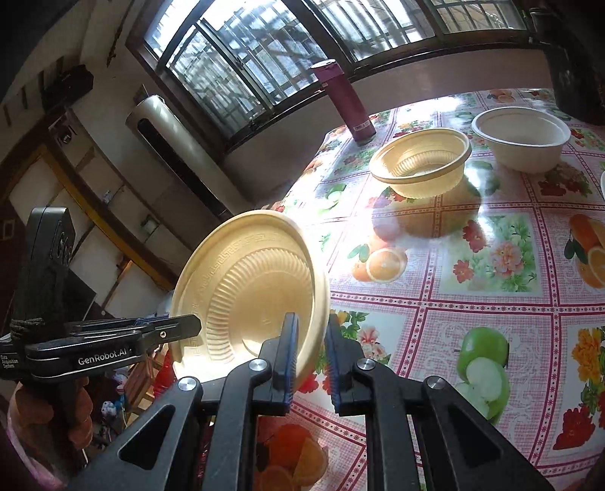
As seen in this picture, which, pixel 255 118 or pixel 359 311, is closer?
pixel 359 311

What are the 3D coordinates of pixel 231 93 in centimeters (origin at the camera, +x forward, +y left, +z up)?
(140.1, 60.3, 130.3)

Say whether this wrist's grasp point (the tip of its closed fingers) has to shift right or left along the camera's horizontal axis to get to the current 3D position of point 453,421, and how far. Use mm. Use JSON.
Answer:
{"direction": "right", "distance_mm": 44}

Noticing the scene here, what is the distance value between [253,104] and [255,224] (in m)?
1.74

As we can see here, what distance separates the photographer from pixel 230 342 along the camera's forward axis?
181 mm

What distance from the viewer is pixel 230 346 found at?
180 millimetres

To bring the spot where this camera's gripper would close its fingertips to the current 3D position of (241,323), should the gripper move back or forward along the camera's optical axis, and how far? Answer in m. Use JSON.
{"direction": "forward", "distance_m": 0.055}

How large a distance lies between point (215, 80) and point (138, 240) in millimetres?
1437

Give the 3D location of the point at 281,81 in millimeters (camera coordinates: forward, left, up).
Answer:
(1233, 187, 1222)

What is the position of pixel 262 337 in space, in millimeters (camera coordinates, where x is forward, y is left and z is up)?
(175, 36, -61)

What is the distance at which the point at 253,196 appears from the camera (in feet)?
6.79

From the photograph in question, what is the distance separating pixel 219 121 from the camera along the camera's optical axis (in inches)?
66.48

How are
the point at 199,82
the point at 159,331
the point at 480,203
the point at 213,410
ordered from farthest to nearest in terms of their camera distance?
the point at 199,82 > the point at 480,203 > the point at 159,331 > the point at 213,410

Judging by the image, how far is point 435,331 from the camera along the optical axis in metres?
0.16

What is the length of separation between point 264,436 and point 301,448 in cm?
4.3

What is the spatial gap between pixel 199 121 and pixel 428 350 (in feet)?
7.26

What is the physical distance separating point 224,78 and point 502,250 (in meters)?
1.96

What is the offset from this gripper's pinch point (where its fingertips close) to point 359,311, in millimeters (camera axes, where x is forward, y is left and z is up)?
(85, -47, -12)

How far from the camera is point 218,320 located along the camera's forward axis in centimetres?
18.5

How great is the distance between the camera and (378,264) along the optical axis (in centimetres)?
23.9

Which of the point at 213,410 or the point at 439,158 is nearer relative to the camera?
the point at 213,410

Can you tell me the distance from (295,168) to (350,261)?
1556 mm

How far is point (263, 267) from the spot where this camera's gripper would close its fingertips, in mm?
79

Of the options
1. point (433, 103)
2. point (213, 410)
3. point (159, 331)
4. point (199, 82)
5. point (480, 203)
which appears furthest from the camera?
point (199, 82)

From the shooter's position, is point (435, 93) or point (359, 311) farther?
point (435, 93)

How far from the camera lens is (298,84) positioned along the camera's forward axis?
1219 mm

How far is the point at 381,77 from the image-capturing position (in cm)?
89.1
